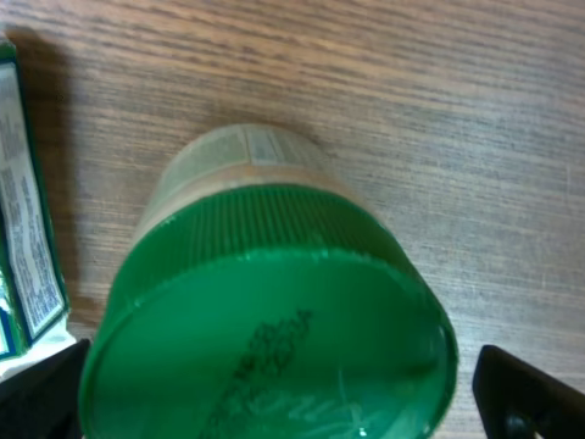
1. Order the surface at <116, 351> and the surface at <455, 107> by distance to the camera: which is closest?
The surface at <116, 351>.
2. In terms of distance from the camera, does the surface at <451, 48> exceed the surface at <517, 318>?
No.
